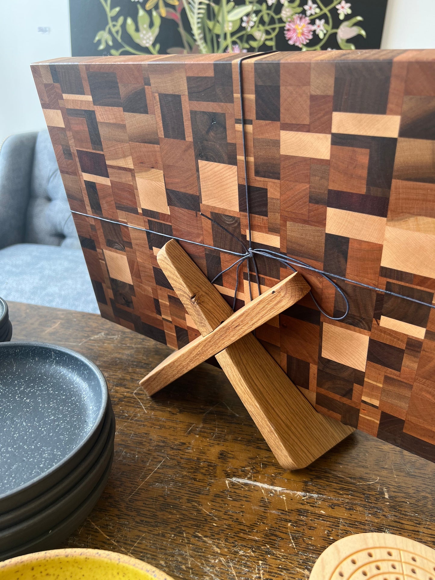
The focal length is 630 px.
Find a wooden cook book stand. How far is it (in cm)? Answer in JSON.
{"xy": [246, 359], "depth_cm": 53.4}
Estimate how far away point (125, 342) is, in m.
0.700
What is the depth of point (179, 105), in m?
0.495
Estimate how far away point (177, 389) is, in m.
0.622
